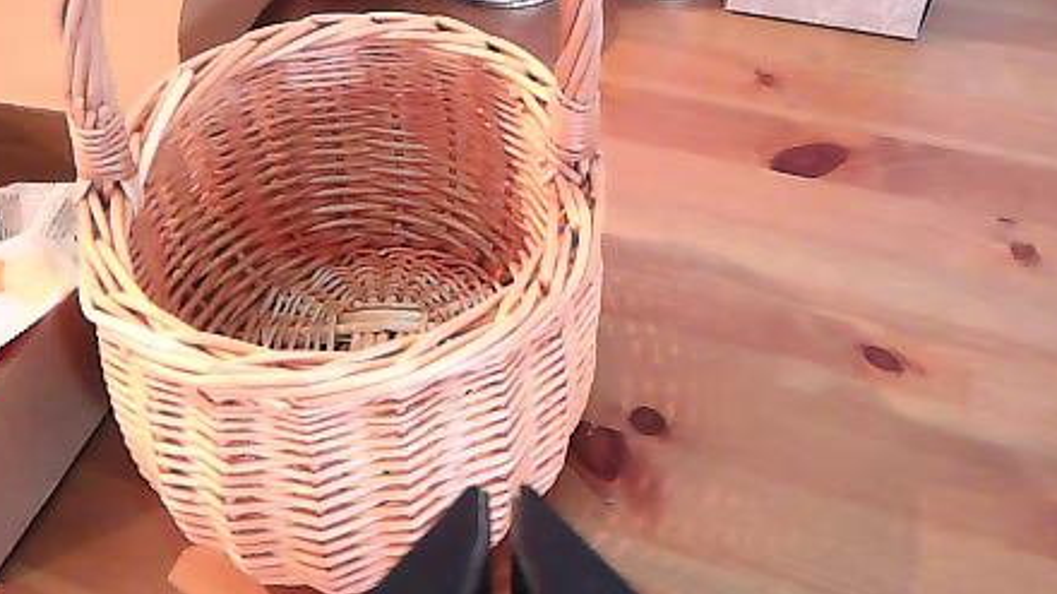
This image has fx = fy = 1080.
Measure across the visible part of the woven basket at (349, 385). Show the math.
Actual size ≈ 17.5 cm
Edges: (78, 168), (595, 131)
Size in pixels = √((595 - 78)² + (168 - 131)²) = 518 px
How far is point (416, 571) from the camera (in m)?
0.106
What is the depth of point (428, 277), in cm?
48.9
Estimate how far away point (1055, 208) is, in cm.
51.7
